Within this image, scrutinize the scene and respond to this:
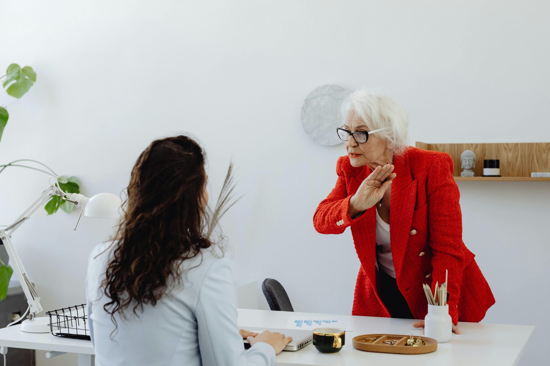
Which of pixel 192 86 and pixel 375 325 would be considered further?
pixel 192 86

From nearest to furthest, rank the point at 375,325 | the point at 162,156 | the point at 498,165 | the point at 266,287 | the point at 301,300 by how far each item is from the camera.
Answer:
the point at 162,156 → the point at 375,325 → the point at 266,287 → the point at 498,165 → the point at 301,300

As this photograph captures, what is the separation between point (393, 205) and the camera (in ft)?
6.17

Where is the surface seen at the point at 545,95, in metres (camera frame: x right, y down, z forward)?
(1.46, -0.47, 2.88)

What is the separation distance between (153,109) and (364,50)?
1.53 meters

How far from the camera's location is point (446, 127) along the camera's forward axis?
3084 mm

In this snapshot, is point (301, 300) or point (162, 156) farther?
point (301, 300)

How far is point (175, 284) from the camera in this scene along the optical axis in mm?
1117

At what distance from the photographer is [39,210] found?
4.15m

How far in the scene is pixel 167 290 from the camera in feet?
3.67

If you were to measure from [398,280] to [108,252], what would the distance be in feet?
3.53

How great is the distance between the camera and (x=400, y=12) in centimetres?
317

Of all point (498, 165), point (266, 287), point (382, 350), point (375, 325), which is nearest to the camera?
point (382, 350)

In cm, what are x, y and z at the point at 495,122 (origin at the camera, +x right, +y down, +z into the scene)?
(123, -34, 298)

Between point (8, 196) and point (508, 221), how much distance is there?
3.61 metres

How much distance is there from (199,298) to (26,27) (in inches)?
149

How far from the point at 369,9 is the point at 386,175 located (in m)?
1.79

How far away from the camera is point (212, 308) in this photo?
1.13m

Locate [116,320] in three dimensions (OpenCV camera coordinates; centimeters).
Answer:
(-34, 29, 114)

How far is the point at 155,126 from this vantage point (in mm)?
3781

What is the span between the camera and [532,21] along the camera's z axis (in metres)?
2.91

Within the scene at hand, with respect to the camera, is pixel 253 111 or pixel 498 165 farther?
pixel 253 111

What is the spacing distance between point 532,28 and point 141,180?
8.45ft
